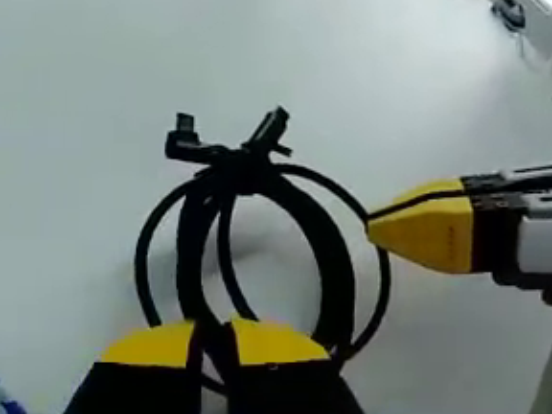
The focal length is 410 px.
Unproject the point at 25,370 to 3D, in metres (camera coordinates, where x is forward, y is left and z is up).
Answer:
(0.123, 0.090, -0.066)

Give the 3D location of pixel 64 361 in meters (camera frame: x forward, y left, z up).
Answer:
(0.132, 0.078, -0.063)

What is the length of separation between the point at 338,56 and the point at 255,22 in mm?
86

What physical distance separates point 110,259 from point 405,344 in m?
0.17

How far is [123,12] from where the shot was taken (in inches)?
9.88

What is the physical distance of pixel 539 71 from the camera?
0.97m

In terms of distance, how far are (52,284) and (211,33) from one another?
0.22 metres

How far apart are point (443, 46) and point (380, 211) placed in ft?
1.64

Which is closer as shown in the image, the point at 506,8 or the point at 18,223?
the point at 18,223

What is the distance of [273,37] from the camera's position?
321 millimetres

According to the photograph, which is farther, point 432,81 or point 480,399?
point 432,81

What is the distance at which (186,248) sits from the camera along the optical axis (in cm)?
14.2

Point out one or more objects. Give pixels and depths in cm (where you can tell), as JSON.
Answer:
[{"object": "coiled black cable", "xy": [250, 234]}, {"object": "white table", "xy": [27, 33], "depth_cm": 19.8}]

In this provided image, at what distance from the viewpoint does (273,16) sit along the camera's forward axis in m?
0.34

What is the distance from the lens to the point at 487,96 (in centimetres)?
52.9

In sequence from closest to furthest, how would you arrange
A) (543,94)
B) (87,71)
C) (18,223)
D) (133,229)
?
(18,223)
(133,229)
(87,71)
(543,94)

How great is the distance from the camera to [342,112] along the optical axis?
1.006 feet

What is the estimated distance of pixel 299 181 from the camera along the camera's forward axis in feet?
0.80
